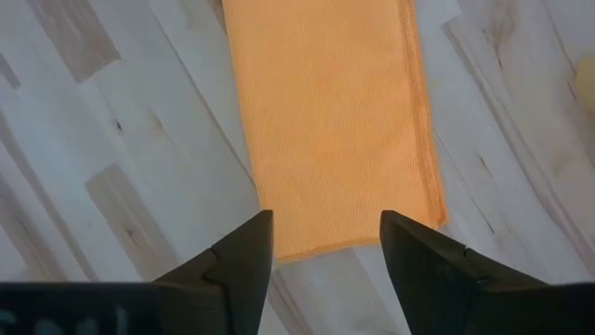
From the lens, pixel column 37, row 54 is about 10.1 inches away.
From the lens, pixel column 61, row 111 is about 10.2 inches away.
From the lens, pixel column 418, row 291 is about 3.1 inches away.
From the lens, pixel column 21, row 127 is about 10.3 inches away.
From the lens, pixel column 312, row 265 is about 10.2 inches away.
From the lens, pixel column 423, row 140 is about 9.7 inches away.
